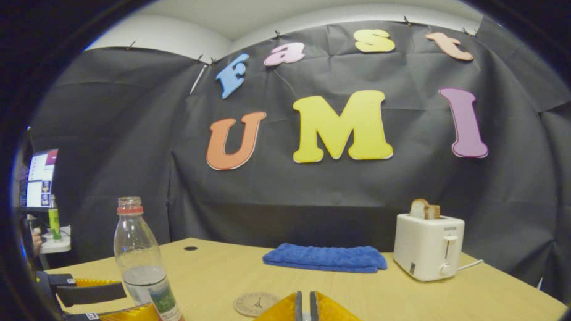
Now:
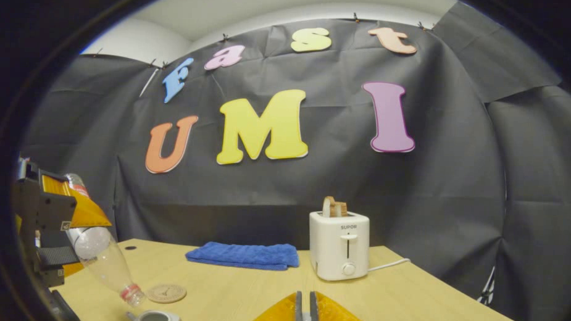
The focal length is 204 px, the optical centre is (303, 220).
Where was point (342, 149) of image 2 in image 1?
[427, 152]
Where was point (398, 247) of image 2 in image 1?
[470, 249]
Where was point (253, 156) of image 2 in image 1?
[335, 155]
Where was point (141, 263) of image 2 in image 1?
[211, 267]
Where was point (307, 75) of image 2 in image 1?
[380, 76]
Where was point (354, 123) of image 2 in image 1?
[435, 127]
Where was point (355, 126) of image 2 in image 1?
[436, 130]
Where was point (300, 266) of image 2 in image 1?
[388, 268]
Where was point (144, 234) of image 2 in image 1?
[202, 233]
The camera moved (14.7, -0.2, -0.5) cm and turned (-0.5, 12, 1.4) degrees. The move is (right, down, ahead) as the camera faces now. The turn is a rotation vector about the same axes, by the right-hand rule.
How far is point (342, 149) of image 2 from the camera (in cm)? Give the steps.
In image 1: (427, 152)
Lens distortion: too large to triangulate
Depth by eye ≈ 63.3 cm
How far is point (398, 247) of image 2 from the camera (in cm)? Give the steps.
In image 1: (470, 249)
Lens distortion: too large to triangulate
Depth by eye ≈ 66.5 cm
